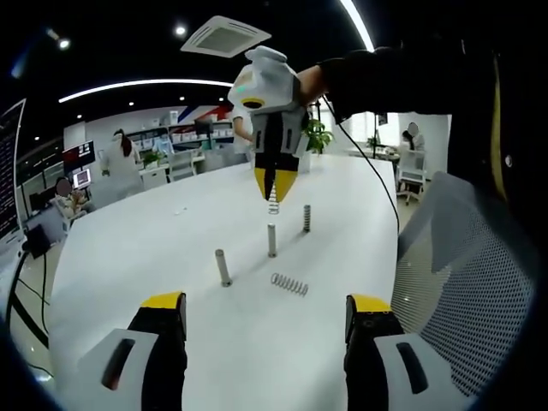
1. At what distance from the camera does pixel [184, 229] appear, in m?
0.419 m.
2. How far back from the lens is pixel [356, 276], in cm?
23.9 cm.
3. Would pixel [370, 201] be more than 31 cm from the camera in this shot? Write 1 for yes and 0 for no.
1
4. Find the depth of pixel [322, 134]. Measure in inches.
35.6 in.
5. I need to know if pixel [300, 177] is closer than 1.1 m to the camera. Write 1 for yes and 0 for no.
1
